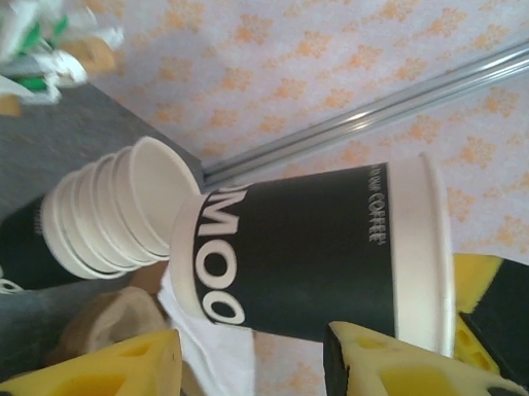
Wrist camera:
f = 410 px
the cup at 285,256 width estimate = 0.07 metres
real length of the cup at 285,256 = 0.11 metres
